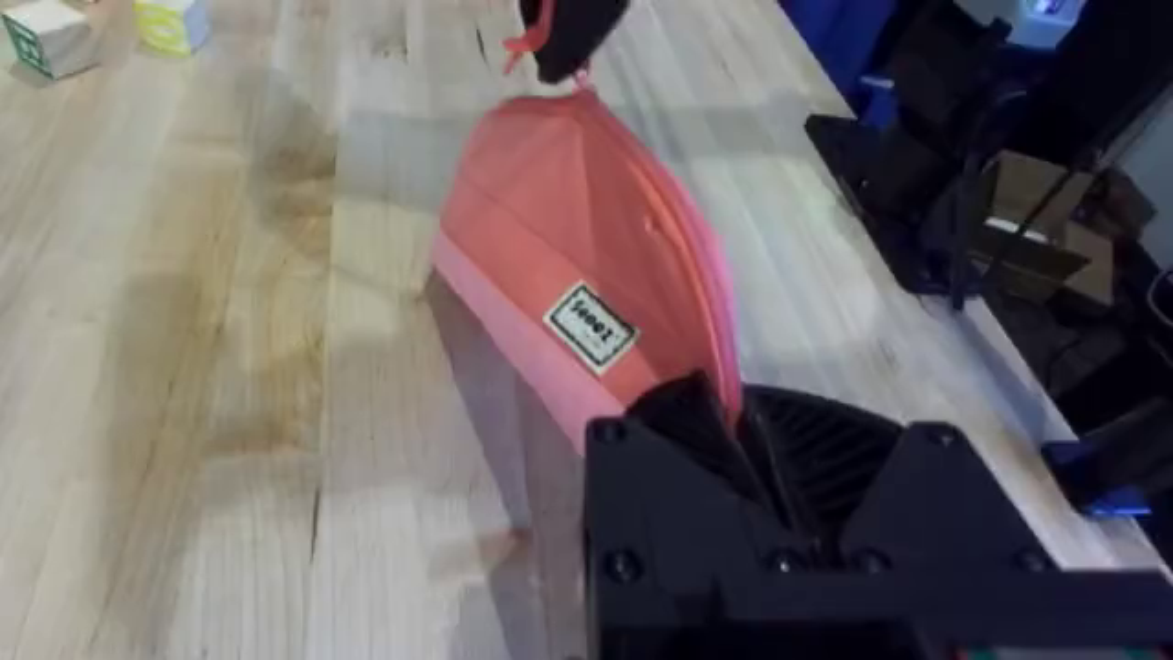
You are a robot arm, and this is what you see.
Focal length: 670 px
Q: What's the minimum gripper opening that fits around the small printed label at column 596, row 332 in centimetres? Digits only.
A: 1.8
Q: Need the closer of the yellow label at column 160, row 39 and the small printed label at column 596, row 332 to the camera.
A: small printed label
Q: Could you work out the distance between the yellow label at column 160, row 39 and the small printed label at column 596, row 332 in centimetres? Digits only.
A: 38.5
